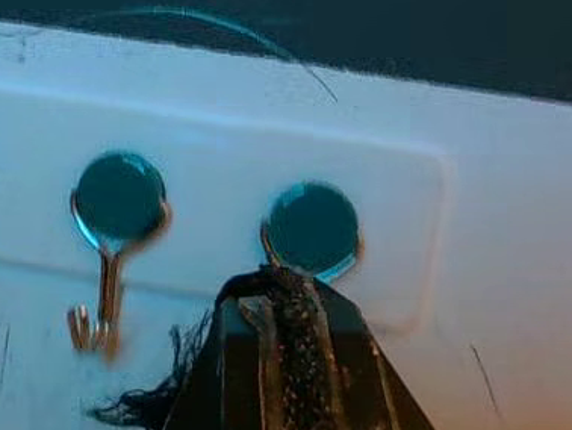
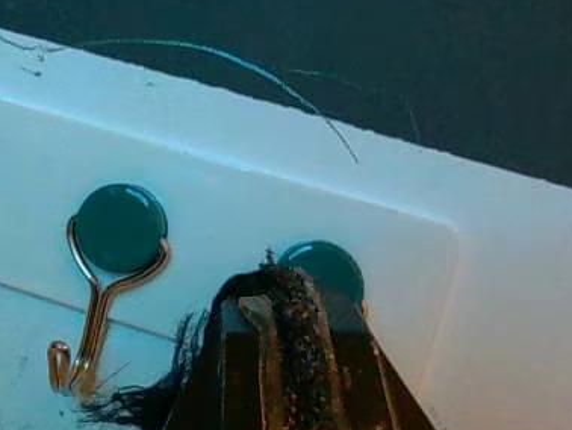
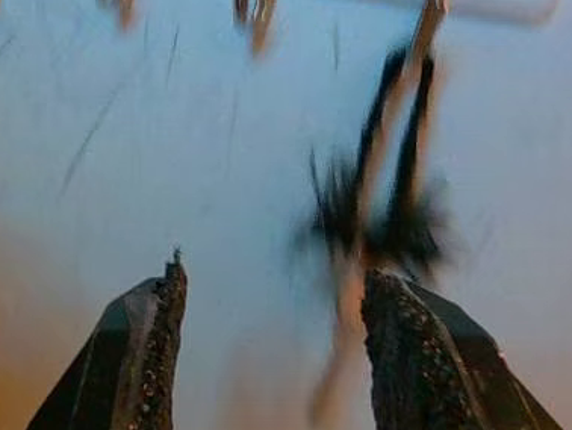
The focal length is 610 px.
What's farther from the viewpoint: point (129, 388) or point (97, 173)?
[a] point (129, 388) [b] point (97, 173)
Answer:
[b]
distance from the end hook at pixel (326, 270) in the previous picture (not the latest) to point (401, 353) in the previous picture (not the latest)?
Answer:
2.3 centimeters
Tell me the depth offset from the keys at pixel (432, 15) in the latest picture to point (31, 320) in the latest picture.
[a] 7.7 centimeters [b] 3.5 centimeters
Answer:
[b]
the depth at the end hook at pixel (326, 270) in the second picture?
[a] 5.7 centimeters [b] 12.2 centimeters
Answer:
[b]
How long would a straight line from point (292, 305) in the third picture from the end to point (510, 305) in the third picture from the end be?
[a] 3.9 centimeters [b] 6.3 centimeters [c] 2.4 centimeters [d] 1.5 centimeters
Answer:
[b]
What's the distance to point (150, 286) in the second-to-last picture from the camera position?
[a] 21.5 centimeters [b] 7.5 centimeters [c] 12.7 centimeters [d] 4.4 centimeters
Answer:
[c]
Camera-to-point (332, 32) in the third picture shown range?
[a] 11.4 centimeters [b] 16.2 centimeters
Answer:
[b]
